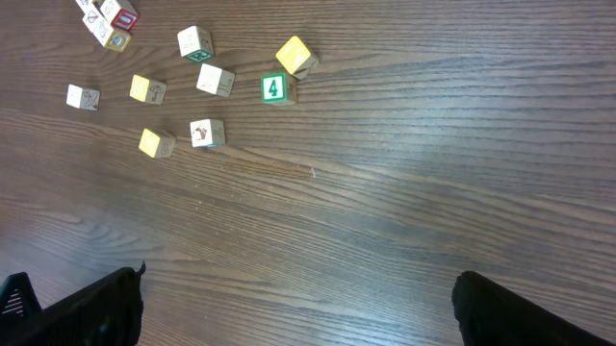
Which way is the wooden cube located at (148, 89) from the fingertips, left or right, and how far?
Left by 20.9 centimeters
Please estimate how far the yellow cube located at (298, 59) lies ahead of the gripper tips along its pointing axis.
27.2 centimeters
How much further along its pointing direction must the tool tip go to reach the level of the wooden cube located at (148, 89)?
34.5 centimeters
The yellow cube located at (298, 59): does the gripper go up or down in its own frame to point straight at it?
Up
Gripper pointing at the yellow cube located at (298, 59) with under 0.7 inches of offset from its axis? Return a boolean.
False
